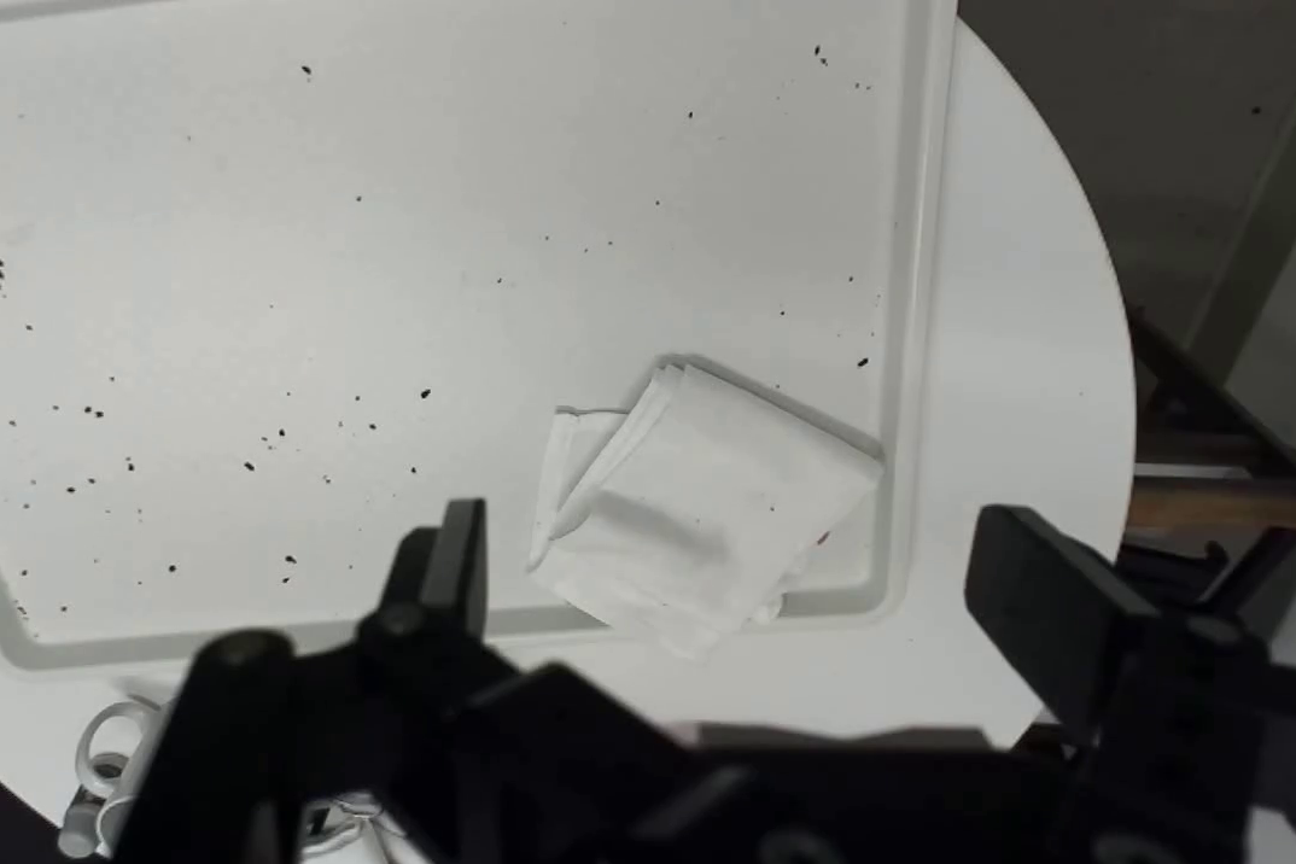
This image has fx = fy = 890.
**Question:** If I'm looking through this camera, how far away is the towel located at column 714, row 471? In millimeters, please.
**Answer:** 565 mm.

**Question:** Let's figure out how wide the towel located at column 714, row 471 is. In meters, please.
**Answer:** 0.192 m.

